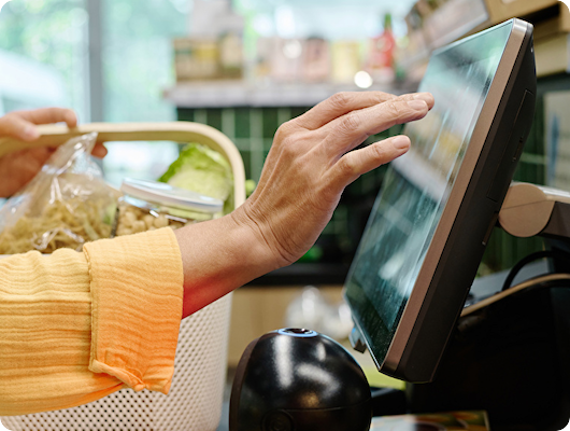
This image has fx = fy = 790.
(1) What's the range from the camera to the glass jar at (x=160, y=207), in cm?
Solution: approx. 69 cm
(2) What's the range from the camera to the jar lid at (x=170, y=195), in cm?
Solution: approx. 68 cm
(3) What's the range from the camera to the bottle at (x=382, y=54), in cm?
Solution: approx. 201 cm
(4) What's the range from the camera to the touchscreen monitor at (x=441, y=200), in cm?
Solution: approx. 57 cm
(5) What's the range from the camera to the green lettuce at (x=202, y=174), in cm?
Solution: approx. 82 cm
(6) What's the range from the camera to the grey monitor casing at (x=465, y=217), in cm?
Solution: approx. 55 cm
